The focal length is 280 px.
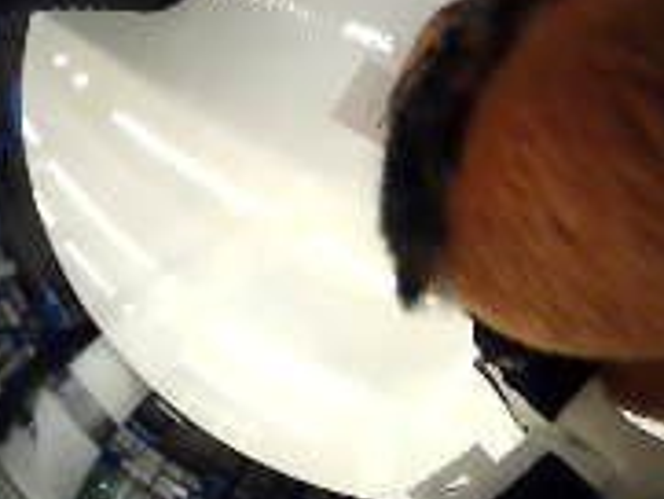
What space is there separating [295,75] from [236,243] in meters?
0.08

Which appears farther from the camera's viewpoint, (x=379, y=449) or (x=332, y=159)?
(x=379, y=449)

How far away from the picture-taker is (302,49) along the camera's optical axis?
0.09 meters

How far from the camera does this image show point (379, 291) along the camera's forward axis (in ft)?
0.40

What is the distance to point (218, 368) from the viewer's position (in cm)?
20.0

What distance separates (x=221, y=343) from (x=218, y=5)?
0.612ft

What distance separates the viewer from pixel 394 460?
0.19 m

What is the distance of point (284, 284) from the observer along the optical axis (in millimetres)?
138

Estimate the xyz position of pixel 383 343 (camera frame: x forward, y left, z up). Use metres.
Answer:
(0.134, -0.024, -0.047)

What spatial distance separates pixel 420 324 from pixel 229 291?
10.2 centimetres

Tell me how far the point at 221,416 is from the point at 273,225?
229 mm

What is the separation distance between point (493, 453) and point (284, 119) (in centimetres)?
24.6

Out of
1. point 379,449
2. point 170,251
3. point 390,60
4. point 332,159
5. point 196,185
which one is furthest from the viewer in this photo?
point 379,449

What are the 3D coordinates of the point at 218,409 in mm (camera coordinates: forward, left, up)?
(242, 112, -149)

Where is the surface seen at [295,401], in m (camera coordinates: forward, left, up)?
(0.185, 0.029, -0.105)

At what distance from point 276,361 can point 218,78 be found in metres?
0.15

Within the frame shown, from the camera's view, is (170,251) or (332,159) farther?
(170,251)

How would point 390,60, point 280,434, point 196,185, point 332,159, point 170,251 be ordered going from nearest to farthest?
1. point 390,60
2. point 332,159
3. point 196,185
4. point 170,251
5. point 280,434

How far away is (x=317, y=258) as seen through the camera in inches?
4.89

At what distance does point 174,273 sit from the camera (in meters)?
0.17

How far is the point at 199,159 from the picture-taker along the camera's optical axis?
0.12 metres

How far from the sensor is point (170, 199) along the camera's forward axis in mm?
143
